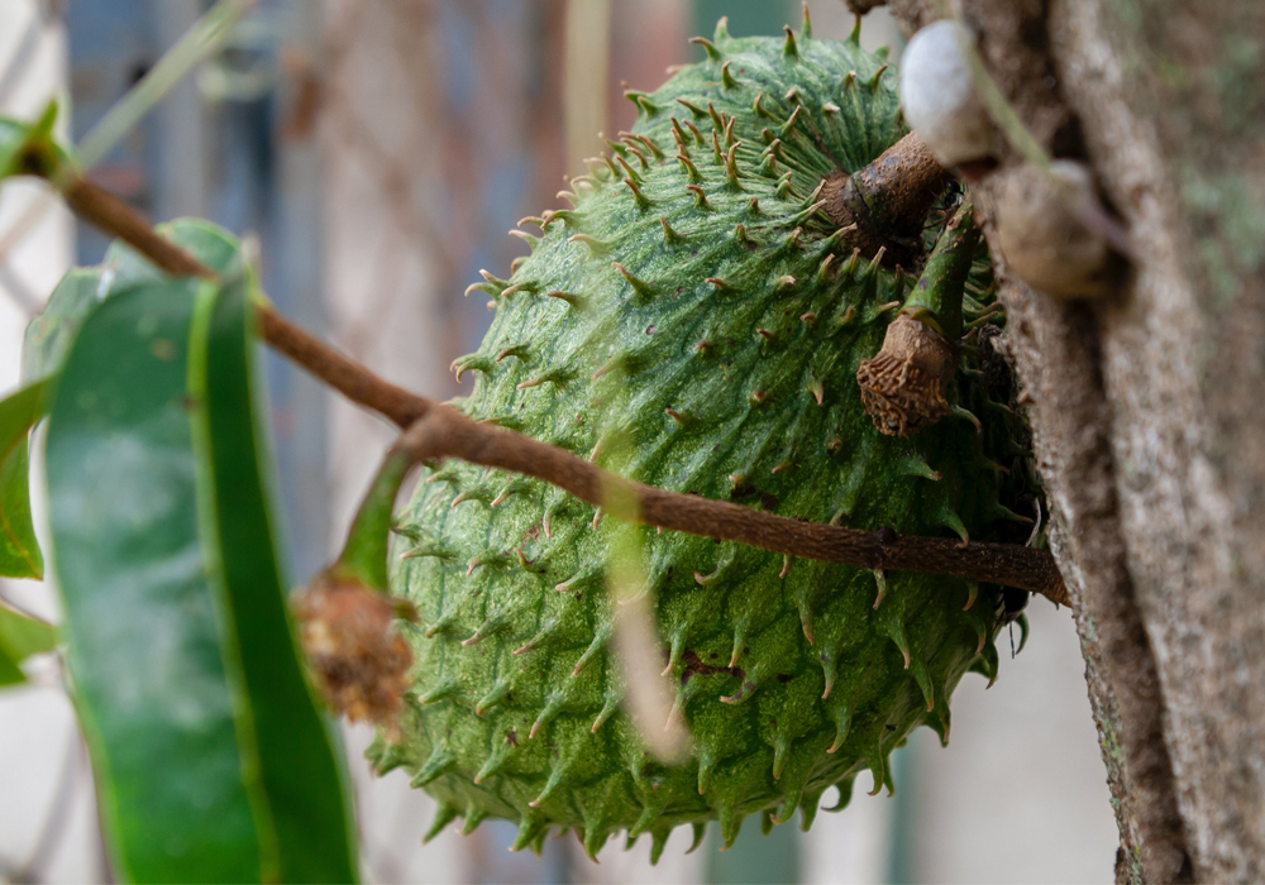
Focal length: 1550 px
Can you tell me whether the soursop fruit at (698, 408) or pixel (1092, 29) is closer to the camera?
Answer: Pixel (1092, 29) is closest.
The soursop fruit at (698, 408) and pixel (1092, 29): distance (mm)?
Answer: 131 mm
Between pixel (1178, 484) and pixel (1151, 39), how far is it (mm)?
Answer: I'd say 59 mm.
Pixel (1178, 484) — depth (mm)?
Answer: It's roughly 212 mm from the lens.
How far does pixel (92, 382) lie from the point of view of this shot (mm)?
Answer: It's roughly 205 mm from the lens.
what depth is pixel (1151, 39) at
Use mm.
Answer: Looks like 198 mm.
